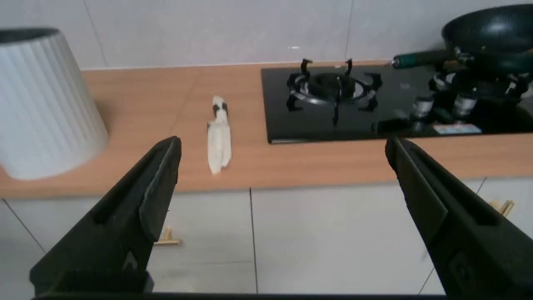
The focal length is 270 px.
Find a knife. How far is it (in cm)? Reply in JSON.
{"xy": [218, 143], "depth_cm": 48.3}
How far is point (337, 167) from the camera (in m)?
0.455
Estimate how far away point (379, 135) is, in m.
0.515
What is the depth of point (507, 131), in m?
0.529
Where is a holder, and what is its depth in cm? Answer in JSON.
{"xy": [46, 105], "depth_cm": 39.5}
